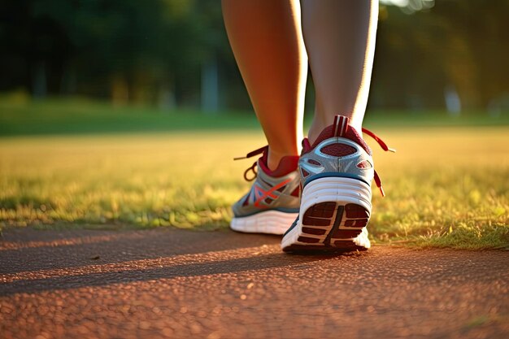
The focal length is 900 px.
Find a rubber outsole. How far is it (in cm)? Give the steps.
Position in the image: (332, 217)
Endpoints: (285, 251), (370, 188)
Apparent size = √((370 − 285)² + (251 − 188)²) = 106 px
Real size ≈ 11.7 cm
Distance = focal length × real size ÷ apparent size = 900 × 11.7 ÷ 106 = 99.3 cm
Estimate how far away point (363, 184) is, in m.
0.991
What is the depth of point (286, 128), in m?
1.217
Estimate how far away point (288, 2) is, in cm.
119.0
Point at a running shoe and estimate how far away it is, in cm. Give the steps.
Position in the image: (335, 192)
Endpoints: (322, 249), (348, 119)
Apparent size = √((348 − 322)² + (249 − 119)²) = 133 px
Real size ≈ 14.9 cm
Distance = focal length × real size ÷ apparent size = 900 × 14.9 ÷ 133 = 100.8 cm
